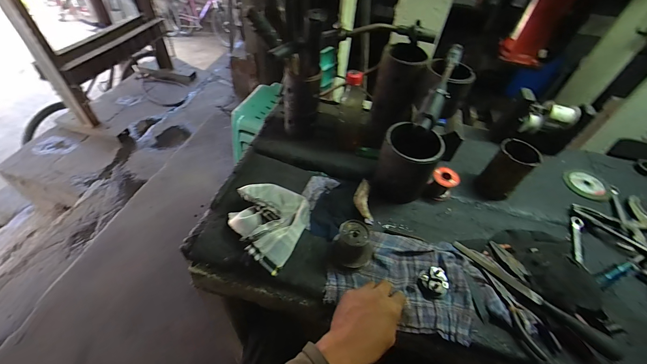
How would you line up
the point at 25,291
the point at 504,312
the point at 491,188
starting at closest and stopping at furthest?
the point at 504,312 → the point at 491,188 → the point at 25,291

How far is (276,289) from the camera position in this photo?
0.489 meters

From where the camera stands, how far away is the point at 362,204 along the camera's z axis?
55.9 cm

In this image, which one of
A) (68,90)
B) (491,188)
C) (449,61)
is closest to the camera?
(449,61)

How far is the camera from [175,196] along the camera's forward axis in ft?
5.345

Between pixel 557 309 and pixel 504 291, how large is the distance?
7.2 centimetres

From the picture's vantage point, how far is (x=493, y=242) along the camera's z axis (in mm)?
544

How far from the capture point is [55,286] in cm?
131.1

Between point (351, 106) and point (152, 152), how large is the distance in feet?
7.363

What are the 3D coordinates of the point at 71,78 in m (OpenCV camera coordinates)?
(-1.799, -0.737, 2.009)

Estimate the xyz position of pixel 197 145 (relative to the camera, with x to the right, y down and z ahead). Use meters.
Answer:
(-0.921, -0.265, 2.062)

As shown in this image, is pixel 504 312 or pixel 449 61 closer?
pixel 504 312

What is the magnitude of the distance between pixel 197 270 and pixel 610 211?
34.04 inches

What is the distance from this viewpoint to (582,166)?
75.0cm

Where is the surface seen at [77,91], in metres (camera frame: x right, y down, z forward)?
(-1.799, -0.664, 2.054)

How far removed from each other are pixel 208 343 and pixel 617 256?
1296 millimetres

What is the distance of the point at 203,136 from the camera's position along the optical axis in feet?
7.065

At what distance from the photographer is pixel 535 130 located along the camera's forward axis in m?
0.721

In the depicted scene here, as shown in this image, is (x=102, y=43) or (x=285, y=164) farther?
(x=102, y=43)

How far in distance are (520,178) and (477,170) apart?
142 millimetres

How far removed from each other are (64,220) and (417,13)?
2316mm

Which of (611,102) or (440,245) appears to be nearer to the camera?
(440,245)

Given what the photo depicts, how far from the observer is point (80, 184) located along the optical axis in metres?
2.012
